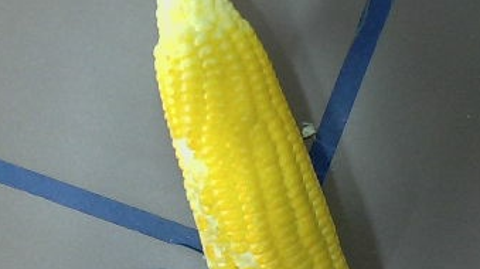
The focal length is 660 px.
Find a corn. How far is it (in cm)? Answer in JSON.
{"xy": [258, 186], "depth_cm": 24.2}
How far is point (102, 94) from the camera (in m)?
0.287
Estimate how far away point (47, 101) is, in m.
0.288
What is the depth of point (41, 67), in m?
0.286
